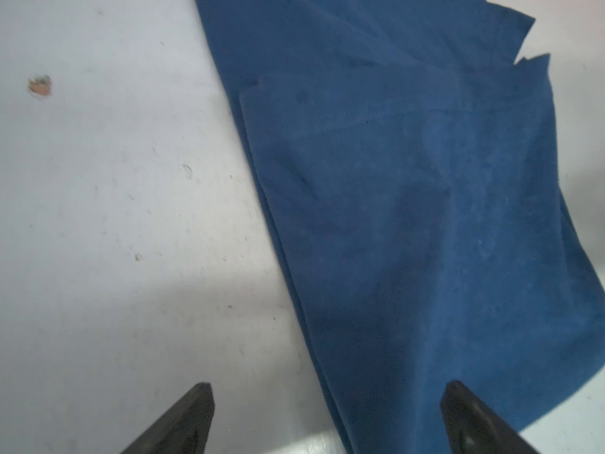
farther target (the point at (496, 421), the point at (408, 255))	The point at (408, 255)
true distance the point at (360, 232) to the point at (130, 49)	170 mm
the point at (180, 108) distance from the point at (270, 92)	54 mm
